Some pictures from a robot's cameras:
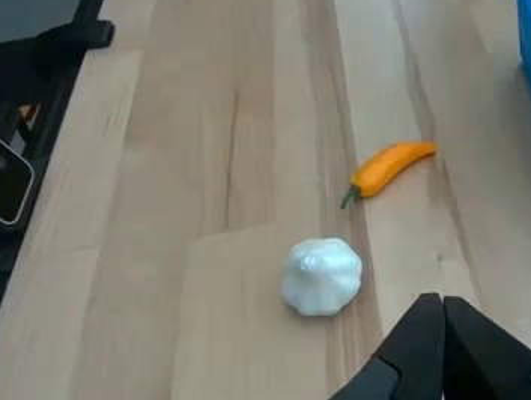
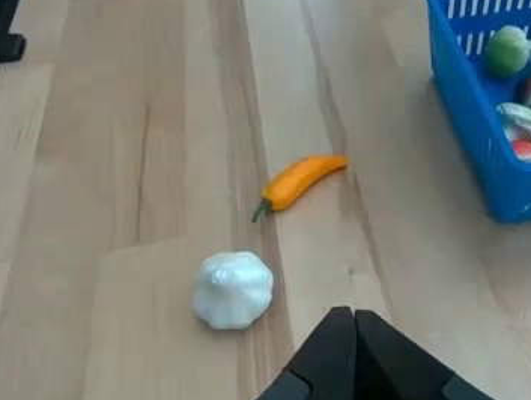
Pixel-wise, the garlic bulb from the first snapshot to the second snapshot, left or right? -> left
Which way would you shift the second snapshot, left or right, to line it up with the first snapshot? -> right
